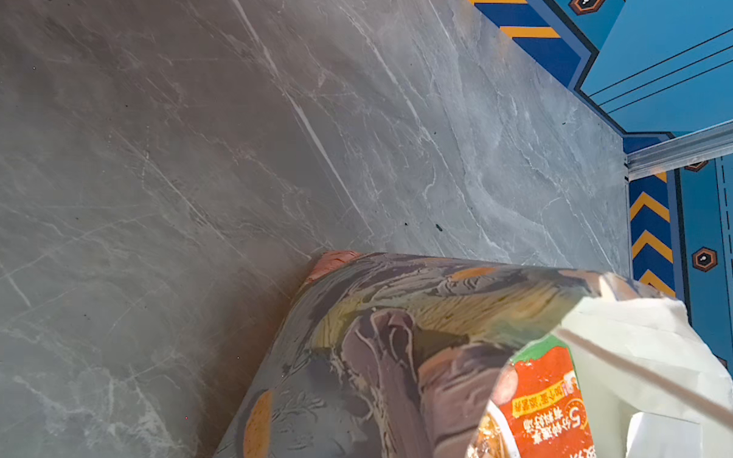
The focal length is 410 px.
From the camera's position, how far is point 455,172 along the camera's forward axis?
483 mm

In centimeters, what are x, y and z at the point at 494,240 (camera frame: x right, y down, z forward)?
(16.5, 1.4, 50.2)

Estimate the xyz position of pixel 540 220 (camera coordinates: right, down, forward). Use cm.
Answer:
(25.6, -1.1, 56.9)

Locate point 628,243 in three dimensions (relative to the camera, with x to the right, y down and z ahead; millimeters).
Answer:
(522, 26, 740)

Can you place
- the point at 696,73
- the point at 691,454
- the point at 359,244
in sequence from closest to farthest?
the point at 691,454 < the point at 359,244 < the point at 696,73

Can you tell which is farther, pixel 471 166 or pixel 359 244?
pixel 471 166

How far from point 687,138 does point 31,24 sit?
96.7 centimetres

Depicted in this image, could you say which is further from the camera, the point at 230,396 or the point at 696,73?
the point at 696,73

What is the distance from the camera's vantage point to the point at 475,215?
1.605 feet

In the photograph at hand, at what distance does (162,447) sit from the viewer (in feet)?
0.915

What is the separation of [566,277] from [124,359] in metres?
0.274

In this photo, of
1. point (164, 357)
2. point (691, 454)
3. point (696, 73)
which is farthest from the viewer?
point (696, 73)

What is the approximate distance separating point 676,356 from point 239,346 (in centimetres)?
28.3

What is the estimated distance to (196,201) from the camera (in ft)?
1.054

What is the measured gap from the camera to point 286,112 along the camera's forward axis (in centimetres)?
37.5

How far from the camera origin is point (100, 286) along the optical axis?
0.282 meters

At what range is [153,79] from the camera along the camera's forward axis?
324mm

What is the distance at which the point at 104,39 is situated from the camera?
313 millimetres

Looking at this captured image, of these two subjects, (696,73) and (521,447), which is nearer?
(521,447)

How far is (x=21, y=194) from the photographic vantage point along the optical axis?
27.3 cm

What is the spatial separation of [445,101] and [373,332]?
0.408 meters

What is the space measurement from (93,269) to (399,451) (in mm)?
250

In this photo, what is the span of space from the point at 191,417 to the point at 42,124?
7.40 inches
